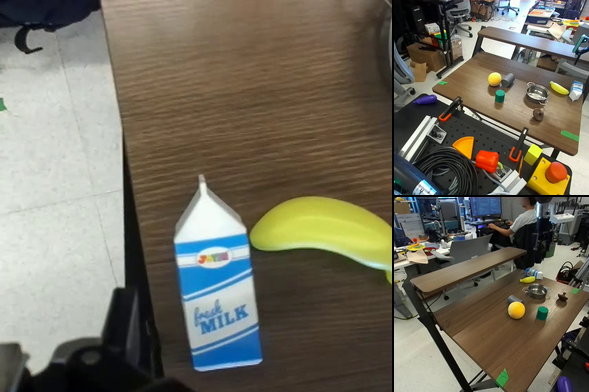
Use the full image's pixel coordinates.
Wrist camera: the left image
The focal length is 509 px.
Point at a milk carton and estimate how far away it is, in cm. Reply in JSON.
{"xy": [220, 298], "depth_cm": 27.5}
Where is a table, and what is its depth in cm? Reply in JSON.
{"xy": [241, 104], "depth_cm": 29.7}
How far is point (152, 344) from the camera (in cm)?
33.2
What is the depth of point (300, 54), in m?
0.29
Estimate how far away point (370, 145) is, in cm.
30.2
